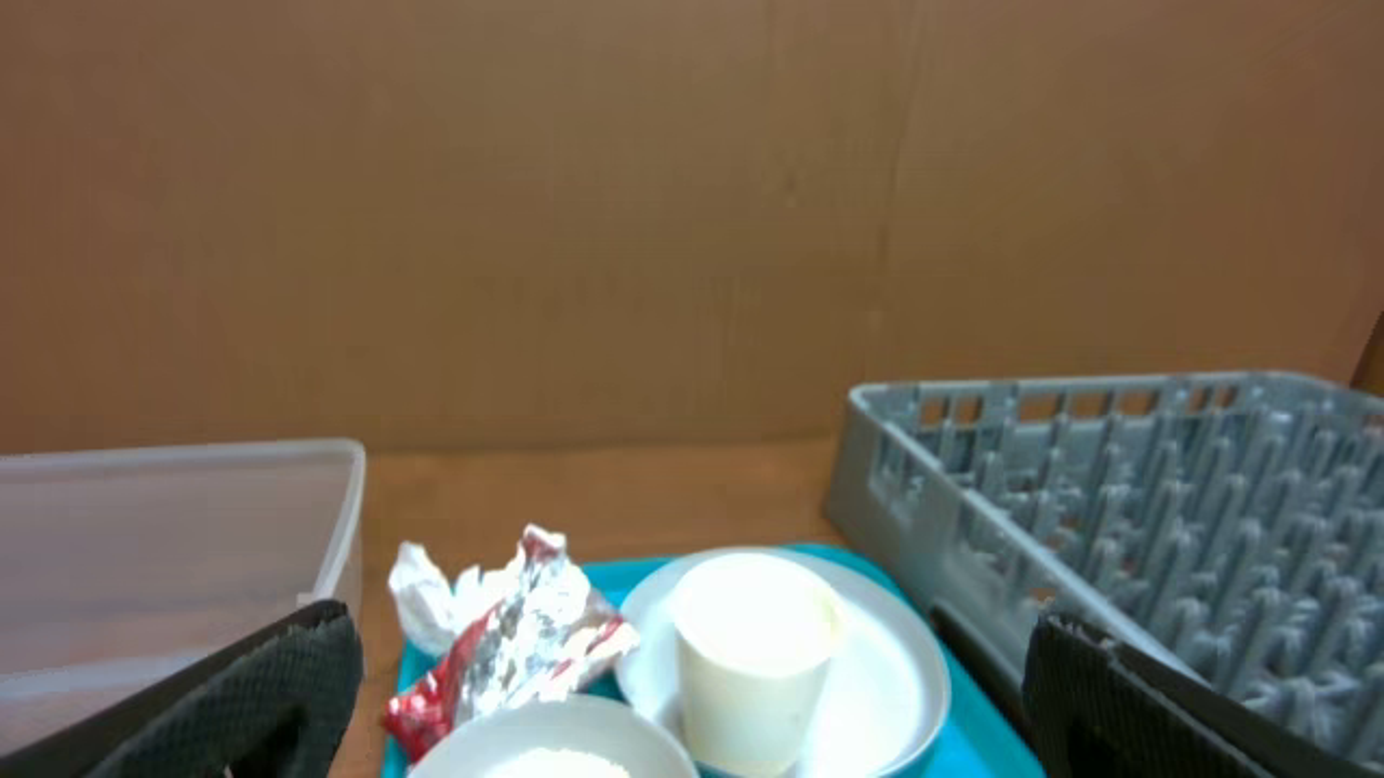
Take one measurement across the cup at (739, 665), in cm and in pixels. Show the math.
Actual span ≈ 6.5 cm
Opposite edges: (677, 665), (829, 665)
Span in pixels = 829 − 677 = 152 px
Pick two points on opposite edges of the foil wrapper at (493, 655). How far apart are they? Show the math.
Actual span ≈ 11.6 cm
Opposite edges: (392, 733), (589, 582)
Span in pixels = √((589 − 392)² + (733 − 582)²) = 248 px
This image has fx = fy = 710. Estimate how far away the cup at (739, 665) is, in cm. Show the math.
Distance = focal length × actual span / span in pixels = 710 × 6.5 / 152 = 30.4 cm
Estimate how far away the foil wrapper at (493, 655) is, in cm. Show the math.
Distance = focal length × actual span / span in pixels = 710 × 11.6 / 248 = 33.2 cm
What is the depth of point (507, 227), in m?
0.580
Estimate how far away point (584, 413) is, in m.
0.657
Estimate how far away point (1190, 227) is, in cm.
71.9
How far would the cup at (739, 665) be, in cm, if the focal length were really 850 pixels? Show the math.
Distance = focal length × actual span / span in pixels = 850 × 6.5 / 152 = 36.3 cm
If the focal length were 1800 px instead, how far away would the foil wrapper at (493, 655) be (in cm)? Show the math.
Distance = focal length × actual span / span in pixels = 1800 × 11.6 / 248 = 84.2 cm
